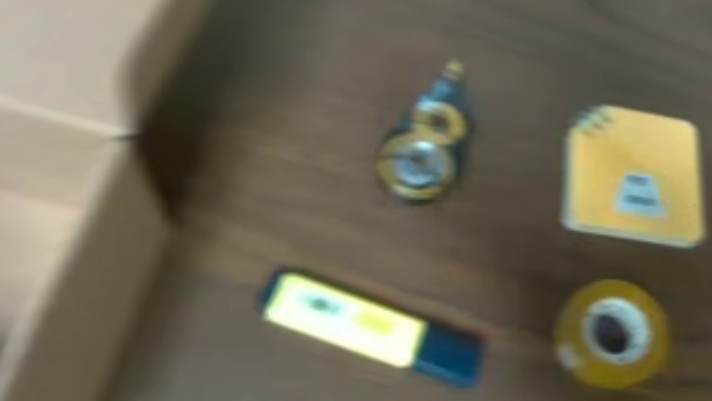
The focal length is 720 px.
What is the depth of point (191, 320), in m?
0.365
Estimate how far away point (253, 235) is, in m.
0.387
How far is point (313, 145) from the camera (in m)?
0.413
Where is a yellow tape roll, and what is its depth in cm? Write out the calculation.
Location: (611, 328)
Edges: (555, 333), (666, 333)
Apparent size = 666 - 555 = 111 px
True size ≈ 5.8 cm
Distance = focal length * true size / apparent size = 720 * 5.8 / 111 = 37.6 cm
